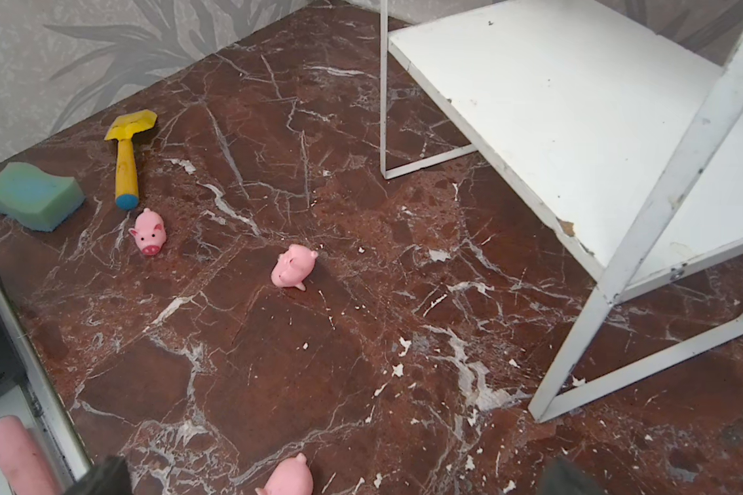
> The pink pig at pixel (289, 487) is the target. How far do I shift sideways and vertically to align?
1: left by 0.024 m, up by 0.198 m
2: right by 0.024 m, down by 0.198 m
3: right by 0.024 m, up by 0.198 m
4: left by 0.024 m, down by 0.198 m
4
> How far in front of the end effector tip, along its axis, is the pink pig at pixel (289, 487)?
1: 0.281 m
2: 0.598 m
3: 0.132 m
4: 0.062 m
3
